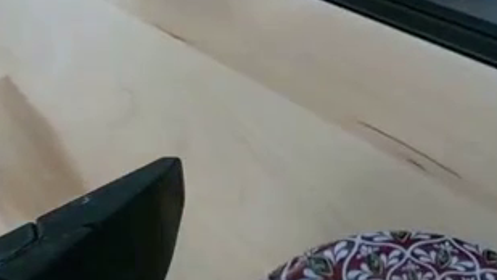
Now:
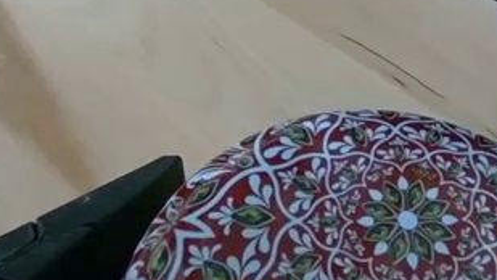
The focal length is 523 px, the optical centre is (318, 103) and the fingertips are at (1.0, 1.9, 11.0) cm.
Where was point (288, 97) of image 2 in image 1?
[313, 190]
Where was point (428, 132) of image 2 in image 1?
[438, 253]
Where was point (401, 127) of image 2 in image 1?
[412, 250]
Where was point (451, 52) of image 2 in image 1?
[462, 127]
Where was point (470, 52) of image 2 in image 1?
[480, 125]
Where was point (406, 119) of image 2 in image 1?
[416, 241]
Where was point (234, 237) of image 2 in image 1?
out of view
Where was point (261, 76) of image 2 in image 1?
[286, 170]
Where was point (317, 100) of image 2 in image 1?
[340, 191]
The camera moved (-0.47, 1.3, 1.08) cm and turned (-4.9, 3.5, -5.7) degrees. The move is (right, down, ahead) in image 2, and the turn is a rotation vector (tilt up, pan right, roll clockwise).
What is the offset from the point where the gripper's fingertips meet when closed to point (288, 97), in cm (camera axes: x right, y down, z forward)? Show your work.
In image 1: (313, 190)
Lens distortion: small
Without the rotation = (313, 190) rotated by (4.9, -3.5, 5.7) degrees = (275, 142)
Shift in y = 142 − 97 = 45 px
Pixels from centre = 142 − 103 = 39 px
Depth = (focal length × move down − pixels from centre × move ahead) / shift = (523 × 1.3 − 39 × 1.08) / 45 = (679.9 − 42.12) / 45 = 637.78 / 45 = 14.2 cm
Right of the camera = (x − centre x) × depth / focal length = (288 − 318) × 14.2 / 523 = -0.8 cm
Down from the camera = (y − centre y) × depth / focal length = (97 − 103) × 14.2 / 523 = -0.2 cm
From the fingertips = (right, down, depth) − fingertips = (-0.8, -0.2, 14.2) − (1.0, 1.9, 11.0) = (-1.8, -2.1, 3.2) cm
Between the fingers? no
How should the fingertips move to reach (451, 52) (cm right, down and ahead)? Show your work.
In image 1: (462, 127)
Lens distortion: small
Without the rotation = (462, 127) rotated by (4.9, -3.5, 5.7) degrees = (427, 95)
Shift in y = 95 − 52 = 43 px
Pixels from centre = 95 − 103 = -8 px
Depth = (focal length × move down − pixels from centre × move ahead) / shift = (523 × 1.3 − (-8) × 1.08) / 43 = (679.9 − (-8.64)) / 43 = 688.54 / 43 = 16.0 cm
Right of the camera = (x − centre x) × depth / focal length = (451 − 318) × 16.0 / 523 = 4.1 cm
Down from the camera = (y − centre y) × depth / focal length = (52 − 103) × 16.0 / 523 = -1.6 cm
From the fingertips = (right, down, depth) − fingertips = (4.1, -1.6, 16.0) − (1.0, 1.9, 11.0) = (3.1, -3.5, 5.0) cm
Between the fingers? no
